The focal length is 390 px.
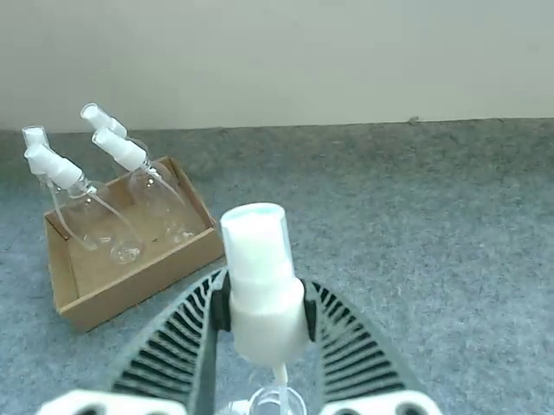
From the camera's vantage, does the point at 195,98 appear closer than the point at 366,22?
No

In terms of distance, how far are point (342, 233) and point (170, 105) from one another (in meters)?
0.327

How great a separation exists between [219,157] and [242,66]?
0.118 meters

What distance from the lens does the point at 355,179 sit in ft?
1.422

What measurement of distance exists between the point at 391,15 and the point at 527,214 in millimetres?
239

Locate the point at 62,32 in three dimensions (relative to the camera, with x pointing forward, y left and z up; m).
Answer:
(0.507, 0.291, 0.228)

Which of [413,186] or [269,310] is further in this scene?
[413,186]

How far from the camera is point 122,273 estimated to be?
15.87 inches

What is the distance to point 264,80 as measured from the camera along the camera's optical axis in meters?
0.495

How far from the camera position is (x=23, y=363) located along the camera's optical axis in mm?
354

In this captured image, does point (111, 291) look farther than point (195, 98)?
No

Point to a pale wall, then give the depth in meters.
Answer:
(277, 52), 0.463 meters

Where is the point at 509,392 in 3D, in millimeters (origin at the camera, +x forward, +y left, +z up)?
(270, -154, -128)

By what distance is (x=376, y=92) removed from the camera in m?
0.474

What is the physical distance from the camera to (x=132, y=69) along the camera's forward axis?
0.527 meters

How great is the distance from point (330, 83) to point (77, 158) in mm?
375

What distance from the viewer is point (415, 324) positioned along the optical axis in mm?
313

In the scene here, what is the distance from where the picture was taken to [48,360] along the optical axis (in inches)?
13.84
